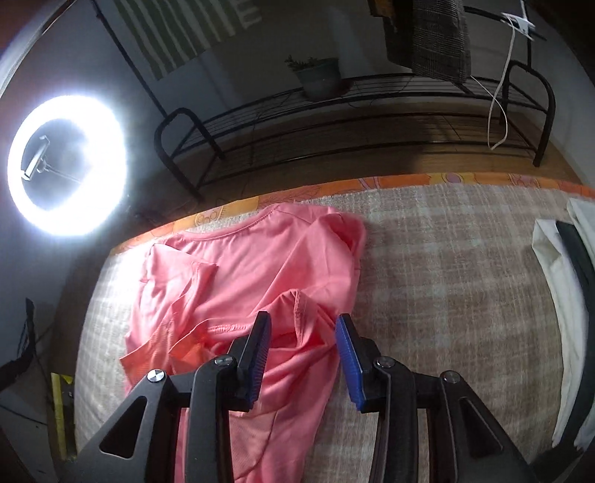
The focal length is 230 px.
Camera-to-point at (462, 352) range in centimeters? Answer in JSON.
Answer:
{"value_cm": 11.7}
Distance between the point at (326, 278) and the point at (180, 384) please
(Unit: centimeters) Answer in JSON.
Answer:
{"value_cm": 12.2}
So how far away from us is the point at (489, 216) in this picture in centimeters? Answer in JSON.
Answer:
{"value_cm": 15.5}
